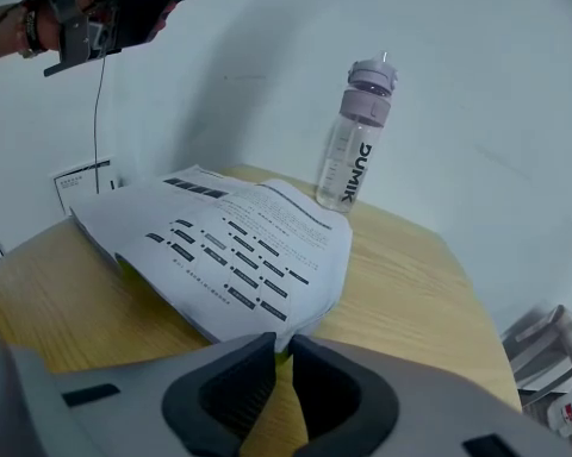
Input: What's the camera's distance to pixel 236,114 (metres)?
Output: 0.500 m.
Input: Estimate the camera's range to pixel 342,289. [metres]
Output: 0.183 m.
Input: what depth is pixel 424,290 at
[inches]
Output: 8.0 in.
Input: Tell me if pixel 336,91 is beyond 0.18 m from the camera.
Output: Yep.
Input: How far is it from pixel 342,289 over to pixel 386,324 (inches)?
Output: 2.3 in.
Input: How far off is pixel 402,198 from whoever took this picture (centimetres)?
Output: 42.2 cm.
